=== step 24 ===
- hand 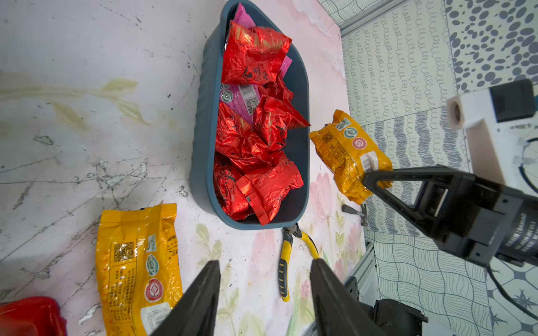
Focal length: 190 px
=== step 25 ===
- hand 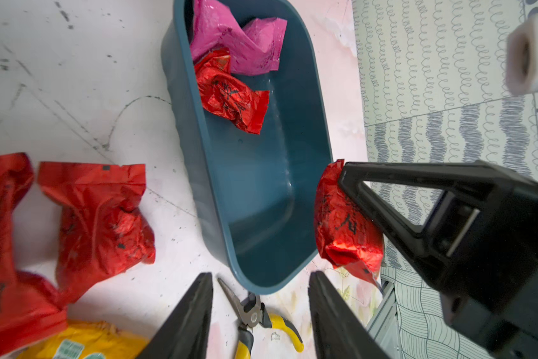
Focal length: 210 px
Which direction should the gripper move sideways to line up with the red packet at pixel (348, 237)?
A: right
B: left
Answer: A
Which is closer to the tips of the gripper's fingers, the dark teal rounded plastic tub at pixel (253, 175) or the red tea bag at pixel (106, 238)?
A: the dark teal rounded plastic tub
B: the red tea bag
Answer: B
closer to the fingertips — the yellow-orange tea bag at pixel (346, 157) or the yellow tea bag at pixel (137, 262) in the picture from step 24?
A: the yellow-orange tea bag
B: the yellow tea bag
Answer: B
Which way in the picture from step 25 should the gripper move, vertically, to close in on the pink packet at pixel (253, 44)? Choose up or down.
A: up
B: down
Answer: A
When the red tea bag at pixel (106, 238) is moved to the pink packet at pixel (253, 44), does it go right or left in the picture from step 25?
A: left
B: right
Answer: B
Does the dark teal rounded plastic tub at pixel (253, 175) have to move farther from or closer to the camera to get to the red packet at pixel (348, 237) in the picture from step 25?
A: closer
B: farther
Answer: A
